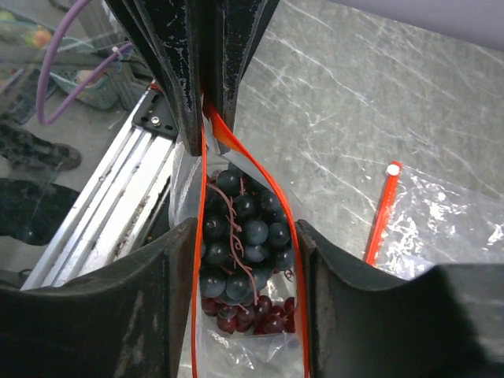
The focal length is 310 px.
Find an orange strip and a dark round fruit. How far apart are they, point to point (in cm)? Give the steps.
Orange strip: at (383, 212), depth: about 38.7 cm
Dark round fruit: at (279, 234), depth: about 22.9 cm
Difference across the image: about 14.2 cm
Depth difference = 38.7 - 22.9 = 15.8 cm
Distance = sqrt(difference across the image^2 + depth difference^2) = sqrt(14.2^2 + 15.8^2) = 21.2 cm
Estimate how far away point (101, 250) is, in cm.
34.9
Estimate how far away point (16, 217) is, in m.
0.355
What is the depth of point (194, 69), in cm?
10.7
